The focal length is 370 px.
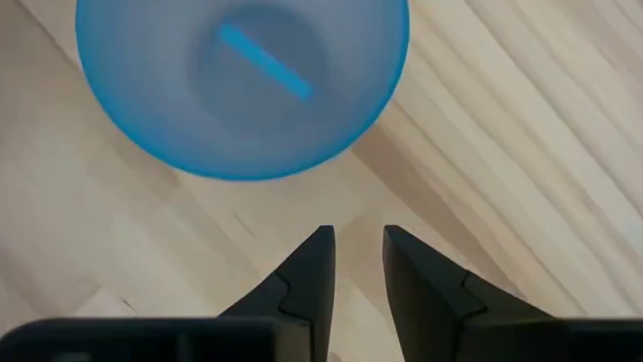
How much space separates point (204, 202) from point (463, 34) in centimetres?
23.3

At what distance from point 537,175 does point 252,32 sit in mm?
239

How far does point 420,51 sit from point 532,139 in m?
0.111

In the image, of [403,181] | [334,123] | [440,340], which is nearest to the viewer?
[440,340]

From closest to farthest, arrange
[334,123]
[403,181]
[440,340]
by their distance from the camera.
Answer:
[440,340] < [334,123] < [403,181]

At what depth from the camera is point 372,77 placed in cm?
21.4

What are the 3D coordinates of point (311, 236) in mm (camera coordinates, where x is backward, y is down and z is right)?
(-98, 15, -3)

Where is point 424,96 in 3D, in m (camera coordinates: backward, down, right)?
(-0.278, -0.064, 0.079)

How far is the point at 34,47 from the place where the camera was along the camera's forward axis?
26.7cm

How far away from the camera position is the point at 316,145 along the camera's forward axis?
0.216 metres

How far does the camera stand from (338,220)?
0.899 ft

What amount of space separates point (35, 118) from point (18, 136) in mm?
17

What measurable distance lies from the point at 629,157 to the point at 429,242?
0.177 meters

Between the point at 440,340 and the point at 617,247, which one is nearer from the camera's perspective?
the point at 440,340

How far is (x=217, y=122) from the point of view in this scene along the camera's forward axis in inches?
9.81

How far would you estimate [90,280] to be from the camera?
10.48 inches

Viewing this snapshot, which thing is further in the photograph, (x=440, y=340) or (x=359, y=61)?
(x=359, y=61)

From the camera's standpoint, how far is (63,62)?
0.268 m

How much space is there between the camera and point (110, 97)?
0.611 ft

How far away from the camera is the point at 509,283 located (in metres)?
0.279

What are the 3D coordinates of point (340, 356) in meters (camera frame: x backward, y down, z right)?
(-0.273, 0.130, 0.014)

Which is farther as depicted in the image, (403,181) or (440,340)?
(403,181)

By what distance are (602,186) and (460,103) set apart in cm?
13.2
